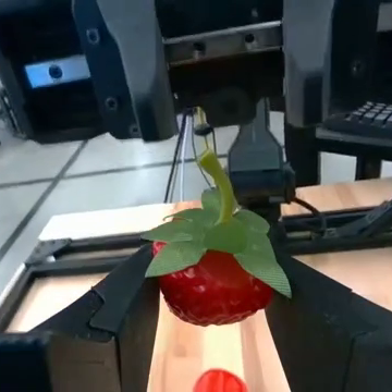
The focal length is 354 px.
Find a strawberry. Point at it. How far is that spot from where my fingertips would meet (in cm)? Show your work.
Where the fingertips would meet: pixel (211, 261), depth: about 11.0 cm
Strawberry: pixel (213, 277), depth: about 9.2 cm
Forward = object depth - fingertip depth = 9.2 - 11.0 = -1.8 cm
Right of the fingertips: about -0.1 cm
Down from the fingertips: about 0.1 cm
Straight-line distance = sqrt(forward^2 + right^2 + down^2) = sqrt((-1.8)^2 + (-0.1)^2 + 0.1^2) = 1.8 cm
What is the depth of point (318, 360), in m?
0.07
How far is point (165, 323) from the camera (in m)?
0.44
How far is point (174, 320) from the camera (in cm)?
44.2
